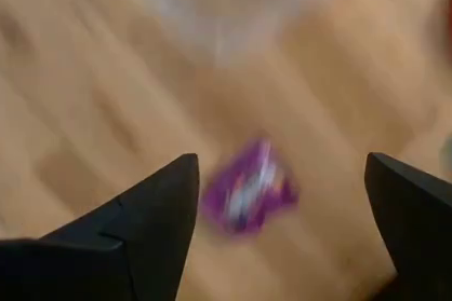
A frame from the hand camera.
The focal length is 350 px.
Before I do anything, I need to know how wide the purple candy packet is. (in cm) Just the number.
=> 8.7
